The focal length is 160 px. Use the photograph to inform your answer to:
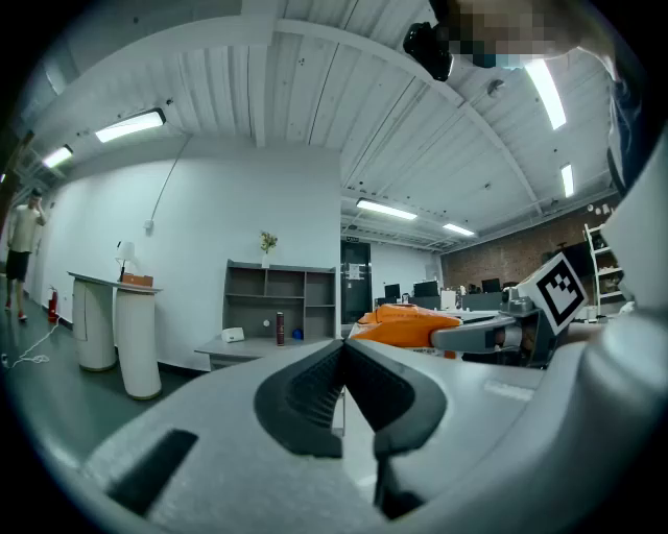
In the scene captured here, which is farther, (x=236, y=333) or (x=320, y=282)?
(x=320, y=282)

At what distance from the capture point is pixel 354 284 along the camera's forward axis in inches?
171.51

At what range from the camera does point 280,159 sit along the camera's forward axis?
60.24 inches

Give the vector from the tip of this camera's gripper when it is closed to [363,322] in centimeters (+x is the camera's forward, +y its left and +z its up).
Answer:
(14.1, -3.7, -4.1)

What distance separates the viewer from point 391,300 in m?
3.675

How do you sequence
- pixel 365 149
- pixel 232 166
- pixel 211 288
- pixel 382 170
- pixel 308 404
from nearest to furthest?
pixel 308 404 → pixel 211 288 → pixel 232 166 → pixel 365 149 → pixel 382 170

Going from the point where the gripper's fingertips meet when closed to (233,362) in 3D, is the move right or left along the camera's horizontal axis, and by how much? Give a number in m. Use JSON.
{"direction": "left", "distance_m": 0.597}

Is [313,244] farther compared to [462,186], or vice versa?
[462,186]

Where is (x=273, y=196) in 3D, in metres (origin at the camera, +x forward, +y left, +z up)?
(1.431, 0.623, 0.692)

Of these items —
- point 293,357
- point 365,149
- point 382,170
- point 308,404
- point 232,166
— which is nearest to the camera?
point 308,404

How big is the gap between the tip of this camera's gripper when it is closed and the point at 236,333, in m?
1.216

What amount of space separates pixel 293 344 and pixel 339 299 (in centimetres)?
53.3

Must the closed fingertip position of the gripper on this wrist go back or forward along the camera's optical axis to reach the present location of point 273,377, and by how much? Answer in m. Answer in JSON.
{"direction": "back", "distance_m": 0.051}

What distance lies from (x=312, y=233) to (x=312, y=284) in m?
0.493

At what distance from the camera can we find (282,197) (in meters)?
1.457

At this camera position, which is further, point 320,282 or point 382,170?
point 382,170

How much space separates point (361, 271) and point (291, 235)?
3323 millimetres

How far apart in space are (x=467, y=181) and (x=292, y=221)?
3.059m

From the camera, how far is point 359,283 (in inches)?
174.03

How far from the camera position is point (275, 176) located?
4.833ft

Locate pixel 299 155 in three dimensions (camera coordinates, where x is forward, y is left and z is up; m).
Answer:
(1.616, 0.446, 1.307)

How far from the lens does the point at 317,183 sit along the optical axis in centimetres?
161.9

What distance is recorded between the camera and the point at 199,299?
1065 mm

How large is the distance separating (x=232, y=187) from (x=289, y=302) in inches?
50.32

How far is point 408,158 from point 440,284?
16.235ft

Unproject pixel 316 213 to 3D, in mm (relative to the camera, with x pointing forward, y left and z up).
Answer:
(1546, 203, 538)

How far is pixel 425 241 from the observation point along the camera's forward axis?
491.8 cm
